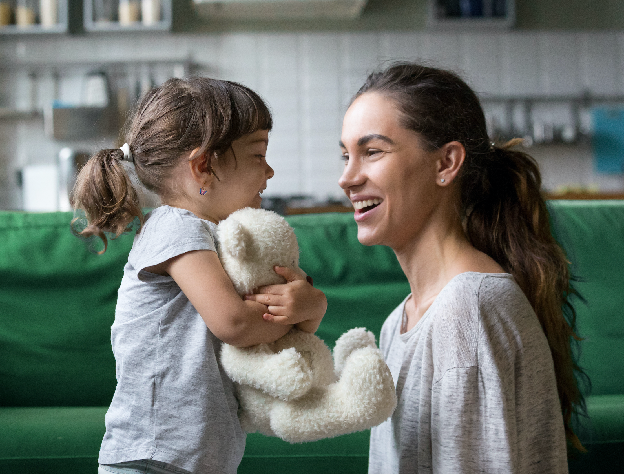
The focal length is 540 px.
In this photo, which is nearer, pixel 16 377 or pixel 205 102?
pixel 205 102

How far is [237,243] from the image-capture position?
0.77 m

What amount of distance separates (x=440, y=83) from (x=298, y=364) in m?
0.65

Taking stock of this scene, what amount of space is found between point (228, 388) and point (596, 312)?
133 cm

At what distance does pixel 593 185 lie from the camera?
477 centimetres

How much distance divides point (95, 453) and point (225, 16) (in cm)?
398

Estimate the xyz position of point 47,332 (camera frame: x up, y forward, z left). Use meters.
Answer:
(-0.28, 1.60, 0.78)

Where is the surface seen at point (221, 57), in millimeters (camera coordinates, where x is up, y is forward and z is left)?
(1531, 4617, 767)

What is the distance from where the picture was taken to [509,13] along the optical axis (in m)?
4.48

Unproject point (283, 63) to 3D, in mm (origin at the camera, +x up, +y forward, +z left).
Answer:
(1480, 4621, 239)

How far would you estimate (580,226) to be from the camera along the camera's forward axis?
1735mm

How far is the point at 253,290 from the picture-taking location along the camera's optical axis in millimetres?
804

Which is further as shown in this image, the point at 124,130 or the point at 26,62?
the point at 26,62

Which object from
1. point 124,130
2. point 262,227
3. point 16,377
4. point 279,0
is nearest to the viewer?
point 262,227

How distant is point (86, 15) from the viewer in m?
4.35

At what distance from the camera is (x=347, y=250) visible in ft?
5.68

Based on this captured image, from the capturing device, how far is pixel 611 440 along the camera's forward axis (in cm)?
134

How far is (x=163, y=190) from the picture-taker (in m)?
0.94

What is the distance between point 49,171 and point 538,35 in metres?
4.25

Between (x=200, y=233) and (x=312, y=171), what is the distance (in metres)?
3.92

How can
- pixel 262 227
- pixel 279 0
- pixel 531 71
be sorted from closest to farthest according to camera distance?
pixel 262 227, pixel 279 0, pixel 531 71

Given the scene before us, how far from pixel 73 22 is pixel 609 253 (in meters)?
4.45

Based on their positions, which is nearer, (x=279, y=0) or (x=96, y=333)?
(x=96, y=333)
